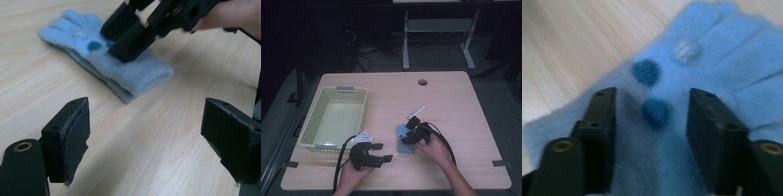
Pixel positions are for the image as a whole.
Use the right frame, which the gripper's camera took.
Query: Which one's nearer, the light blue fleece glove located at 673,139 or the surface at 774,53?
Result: The light blue fleece glove located at 673,139, by the look of it.
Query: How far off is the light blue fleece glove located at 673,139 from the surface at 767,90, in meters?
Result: That's roughly 0.056 meters.
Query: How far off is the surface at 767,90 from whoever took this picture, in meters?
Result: Roughly 0.119 meters.
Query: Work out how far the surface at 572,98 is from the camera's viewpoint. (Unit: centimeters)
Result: Its depth is about 13.5 centimeters.
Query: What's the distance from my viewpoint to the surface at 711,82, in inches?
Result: Roughly 4.1 inches from the viewpoint.
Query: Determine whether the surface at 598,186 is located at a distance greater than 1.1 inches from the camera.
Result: yes
